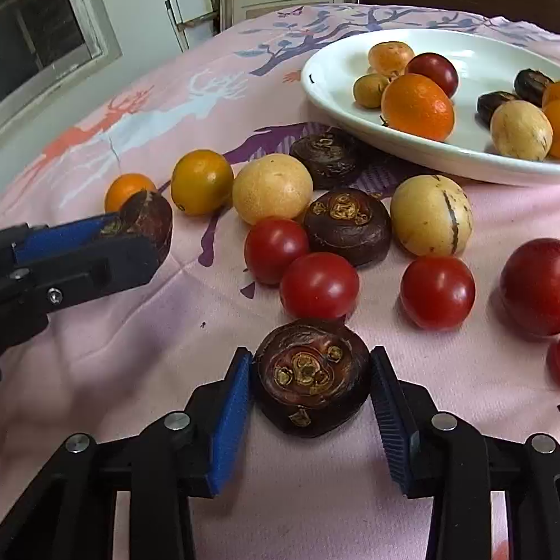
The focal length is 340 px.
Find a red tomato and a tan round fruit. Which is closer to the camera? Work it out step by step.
Red tomato: pixel (435, 286), depth ≈ 12.1 cm
Tan round fruit: pixel (274, 185), depth ≈ 15.7 cm
Comparison: 12.1 < 15.7
Answer: red tomato
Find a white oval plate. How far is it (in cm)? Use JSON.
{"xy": [488, 64], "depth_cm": 26.8}
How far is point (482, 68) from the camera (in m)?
0.267
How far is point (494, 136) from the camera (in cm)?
17.1
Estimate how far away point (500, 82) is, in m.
0.252
